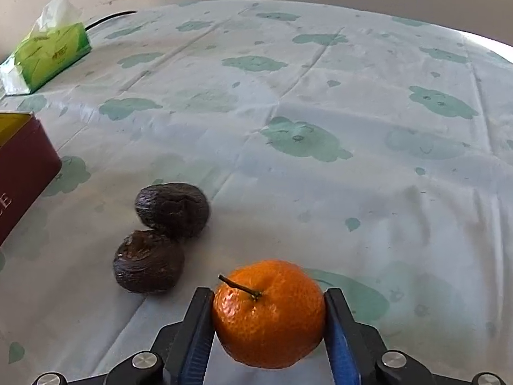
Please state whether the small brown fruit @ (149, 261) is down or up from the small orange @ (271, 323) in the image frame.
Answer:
up
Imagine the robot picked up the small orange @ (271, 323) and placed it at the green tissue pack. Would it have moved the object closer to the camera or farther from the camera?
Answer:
farther
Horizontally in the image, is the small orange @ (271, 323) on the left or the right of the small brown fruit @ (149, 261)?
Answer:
right
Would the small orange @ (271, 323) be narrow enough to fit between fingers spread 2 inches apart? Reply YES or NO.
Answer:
YES
